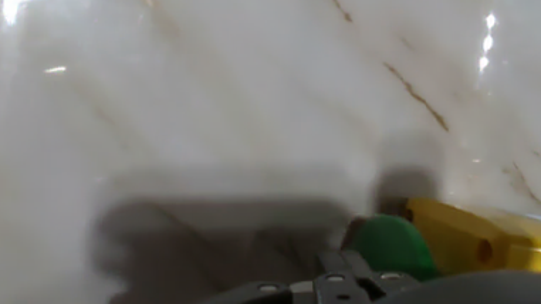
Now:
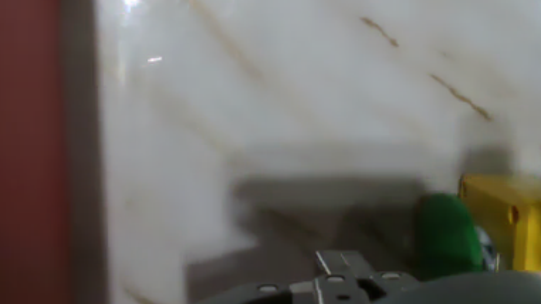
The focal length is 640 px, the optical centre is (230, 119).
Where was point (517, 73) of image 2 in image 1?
[486, 80]
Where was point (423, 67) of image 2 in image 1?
[380, 56]
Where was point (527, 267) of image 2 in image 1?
out of view
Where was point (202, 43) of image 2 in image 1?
out of view
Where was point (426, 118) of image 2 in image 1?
[375, 120]
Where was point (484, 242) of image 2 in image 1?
hidden
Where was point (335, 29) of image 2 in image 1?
out of view
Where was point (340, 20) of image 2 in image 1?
out of view
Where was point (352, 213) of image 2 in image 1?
[270, 230]
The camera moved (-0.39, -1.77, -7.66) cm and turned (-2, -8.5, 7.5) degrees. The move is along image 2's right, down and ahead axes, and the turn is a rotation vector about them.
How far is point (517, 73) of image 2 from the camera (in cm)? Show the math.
In image 1: (486, 80)
Lens distortion: small
With the camera's turn undone = (486, 80) rotated by (2, 8.5, -7.5) degrees = (595, 12)
Disparity in x = 595 - 517 = 78 px
Pixels from centre = 595 - 230 = 365 px
Depth = (focal length · move right - pixels from centre · move ahead) / disparity = (640 · (-0.39) - 365 · (-7.66)) / 78 = (-249.6 - (-2795.9)) / 78 = 2546.3 / 78 = 32.6 cm
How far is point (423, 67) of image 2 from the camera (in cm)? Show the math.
In image 1: (380, 56)
Lens distortion: small
With the camera's turn undone = (380, 56) rotated by (2, 8.5, -7.5) degrees = (474, 3)
Disparity in y = 3 - 67 = -64 px
Pixels from centre = 3 - 119 = -116 px
Depth = (focal length · move down - pixels from centre · move ahead) / disparity = (640 · (-1.77) - (-116) · (-7.66)) / (-64) = (-1132.8 - 888.56) / (-64) = -2021.36 / (-64) = 31.6 cm
